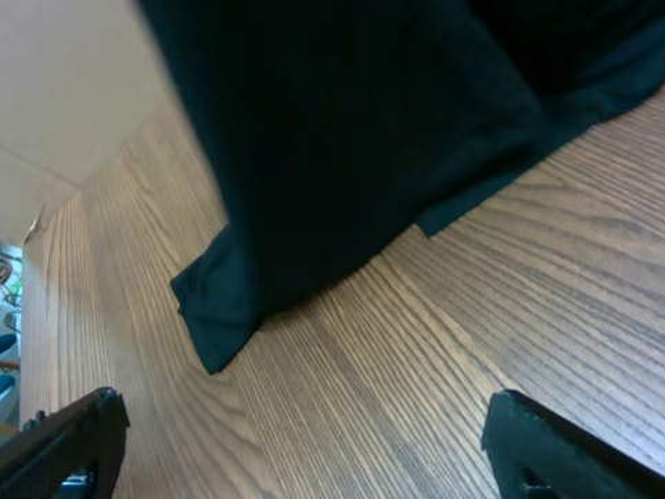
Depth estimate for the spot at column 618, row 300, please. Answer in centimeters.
26.5 centimeters, roughly.

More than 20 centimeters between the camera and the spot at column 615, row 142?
Yes

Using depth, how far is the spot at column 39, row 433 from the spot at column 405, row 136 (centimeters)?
Looks like 28.9 centimeters.

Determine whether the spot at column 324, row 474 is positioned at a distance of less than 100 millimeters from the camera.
No

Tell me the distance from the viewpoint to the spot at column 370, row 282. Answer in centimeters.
Approximately 35.3 centimeters.

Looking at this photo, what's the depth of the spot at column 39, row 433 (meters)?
I'd say 0.068 meters.

